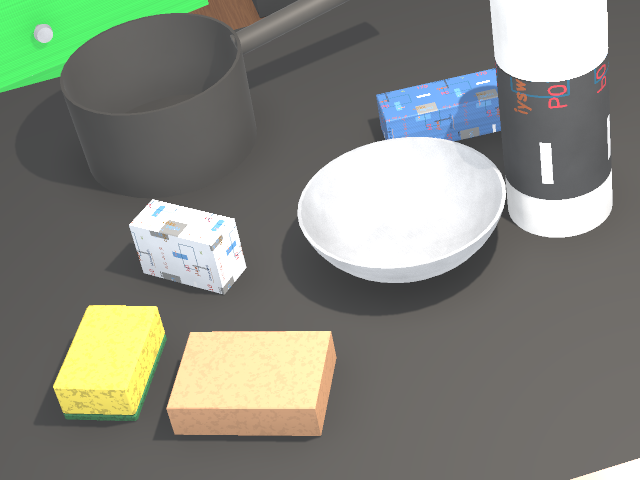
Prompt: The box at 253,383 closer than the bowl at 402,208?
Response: yes

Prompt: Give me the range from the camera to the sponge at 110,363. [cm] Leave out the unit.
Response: 108.6

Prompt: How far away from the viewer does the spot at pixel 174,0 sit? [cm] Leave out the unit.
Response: 214.5

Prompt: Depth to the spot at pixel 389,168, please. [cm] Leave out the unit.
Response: 123.5

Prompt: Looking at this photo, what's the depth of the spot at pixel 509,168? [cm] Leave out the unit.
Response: 116.3

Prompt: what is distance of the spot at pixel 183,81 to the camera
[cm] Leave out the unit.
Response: 141.4

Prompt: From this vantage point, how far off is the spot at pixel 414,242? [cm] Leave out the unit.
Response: 119.3

